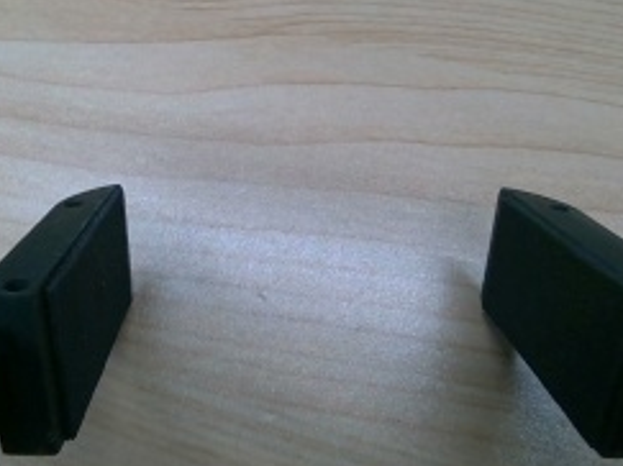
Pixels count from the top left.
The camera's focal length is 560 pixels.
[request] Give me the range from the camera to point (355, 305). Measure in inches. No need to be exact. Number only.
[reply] 4
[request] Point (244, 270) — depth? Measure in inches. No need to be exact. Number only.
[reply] 4
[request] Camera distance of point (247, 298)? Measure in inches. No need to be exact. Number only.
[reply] 4
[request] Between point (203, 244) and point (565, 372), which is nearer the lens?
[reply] point (565, 372)
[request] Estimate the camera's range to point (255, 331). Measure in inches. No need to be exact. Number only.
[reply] 4
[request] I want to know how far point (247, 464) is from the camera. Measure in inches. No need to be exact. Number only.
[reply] 4
